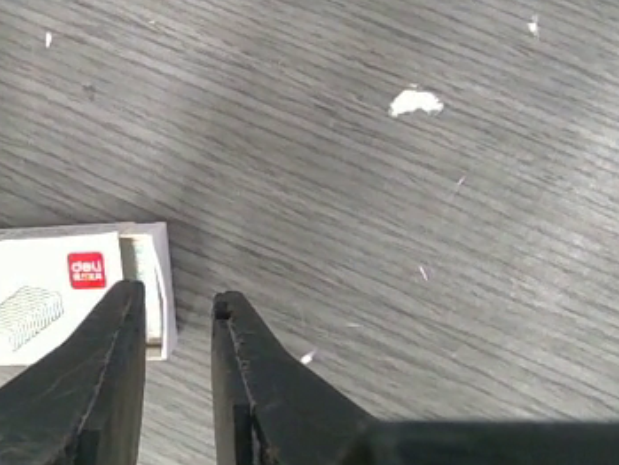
- 3D distance between point [499, 32] and point [541, 112]: 1.9 centimetres
- point [368, 284] camera range: 17.7 centimetres
- est. distance point [421, 181] to point [465, 137]: 1.3 centimetres
- camera-to-point [609, 288] distance: 17.4 centimetres
